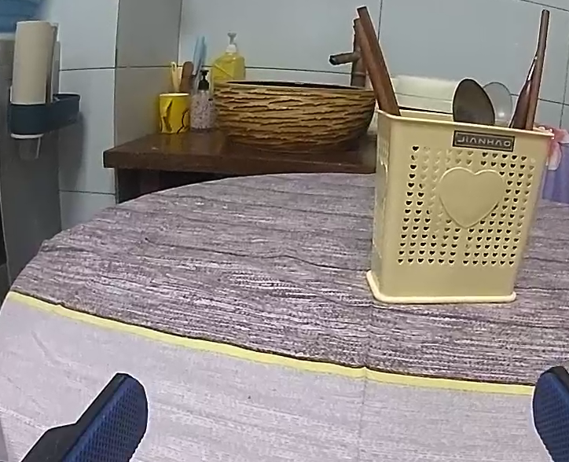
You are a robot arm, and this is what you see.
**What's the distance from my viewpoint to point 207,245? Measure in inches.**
Roughly 19.6 in from the viewpoint.

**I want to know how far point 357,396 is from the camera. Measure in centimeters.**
Its depth is about 27.7 cm.

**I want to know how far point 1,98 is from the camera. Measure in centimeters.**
Looks like 82.0 cm.

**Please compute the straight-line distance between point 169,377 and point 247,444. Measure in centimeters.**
It comes to 7.7 cm.

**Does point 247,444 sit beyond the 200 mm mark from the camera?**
Yes

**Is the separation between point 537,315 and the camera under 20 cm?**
No

